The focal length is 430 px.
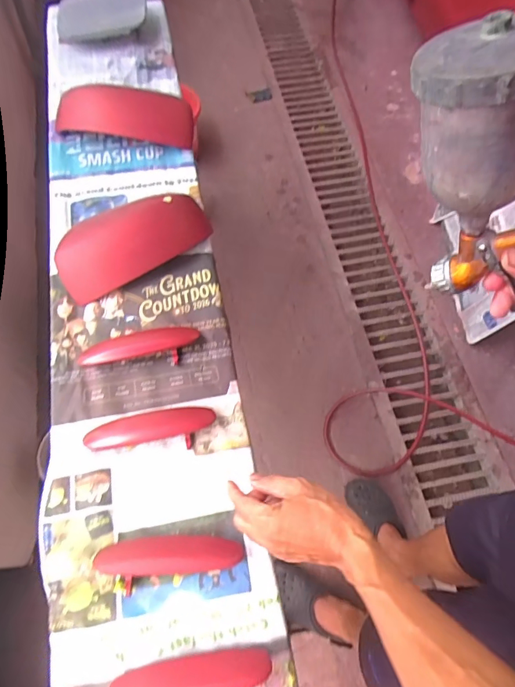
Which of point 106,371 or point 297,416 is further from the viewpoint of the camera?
point 297,416

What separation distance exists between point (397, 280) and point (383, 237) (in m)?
0.20

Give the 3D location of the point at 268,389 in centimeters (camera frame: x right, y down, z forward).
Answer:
(3.6, 14.7, 136.1)

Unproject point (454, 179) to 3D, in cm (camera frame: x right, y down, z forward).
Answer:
(14.9, -12.4, 32.2)

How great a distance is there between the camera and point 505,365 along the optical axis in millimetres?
1462

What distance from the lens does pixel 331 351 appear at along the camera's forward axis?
143.0 cm

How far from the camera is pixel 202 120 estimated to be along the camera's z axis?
1.73 meters

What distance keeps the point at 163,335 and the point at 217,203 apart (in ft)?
3.73

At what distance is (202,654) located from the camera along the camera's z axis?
453mm

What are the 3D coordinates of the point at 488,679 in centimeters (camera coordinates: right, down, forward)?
(15.3, 22.3, 28.3)

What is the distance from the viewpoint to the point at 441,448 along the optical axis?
1.29 m

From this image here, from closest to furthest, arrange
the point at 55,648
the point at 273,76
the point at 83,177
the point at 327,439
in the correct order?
1. the point at 55,648
2. the point at 83,177
3. the point at 327,439
4. the point at 273,76

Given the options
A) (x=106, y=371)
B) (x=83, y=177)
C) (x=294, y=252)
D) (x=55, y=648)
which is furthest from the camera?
(x=294, y=252)

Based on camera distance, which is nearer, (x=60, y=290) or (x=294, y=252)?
(x=60, y=290)

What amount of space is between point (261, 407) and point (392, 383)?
0.43m

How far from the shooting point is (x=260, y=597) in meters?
0.48

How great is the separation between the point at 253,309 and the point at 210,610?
107.0 centimetres

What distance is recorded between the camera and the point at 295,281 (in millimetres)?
1524

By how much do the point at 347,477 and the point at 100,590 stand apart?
2.927 ft

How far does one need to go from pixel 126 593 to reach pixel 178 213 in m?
0.52

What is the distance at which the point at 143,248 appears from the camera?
2.139 feet

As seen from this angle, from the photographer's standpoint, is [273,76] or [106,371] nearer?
[106,371]

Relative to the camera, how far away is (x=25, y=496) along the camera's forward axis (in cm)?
111.1
